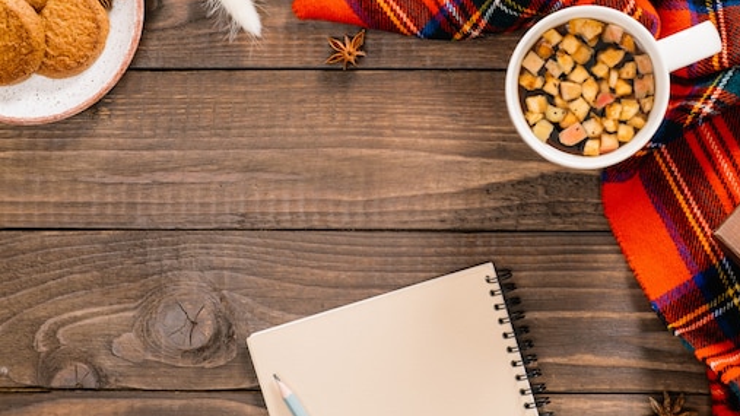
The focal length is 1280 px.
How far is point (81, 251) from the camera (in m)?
0.747
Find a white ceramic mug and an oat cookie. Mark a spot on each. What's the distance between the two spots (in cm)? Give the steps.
White ceramic mug: pixel (647, 43), depth ≈ 66.0 cm
Oat cookie: pixel (72, 29), depth ≈ 70.5 cm
Difference in the image plane ≈ 31.1 cm
Depth difference = 70.5 - 66.0 = 4.5 cm
Distance = √(difference in the image plane² + depth difference²) = √(31.1² + 4.5²) = 31.4 cm
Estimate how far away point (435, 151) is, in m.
0.741
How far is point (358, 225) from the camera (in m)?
0.742
